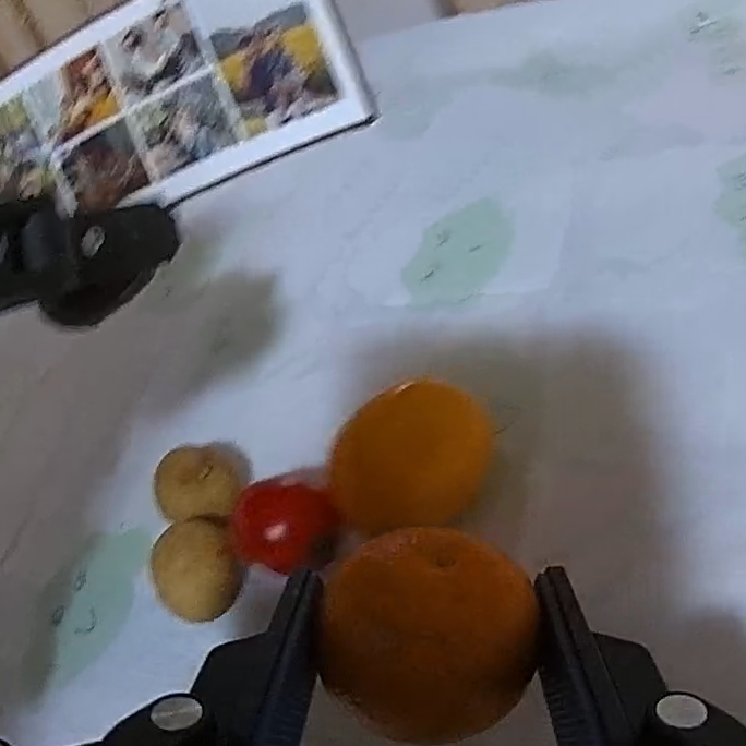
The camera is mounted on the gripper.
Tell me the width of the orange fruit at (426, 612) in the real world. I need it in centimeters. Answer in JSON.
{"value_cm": 3.4}
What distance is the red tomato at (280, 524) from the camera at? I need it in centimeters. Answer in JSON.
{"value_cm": 16.3}
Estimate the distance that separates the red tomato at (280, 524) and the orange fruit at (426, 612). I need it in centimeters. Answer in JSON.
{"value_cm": 7.4}
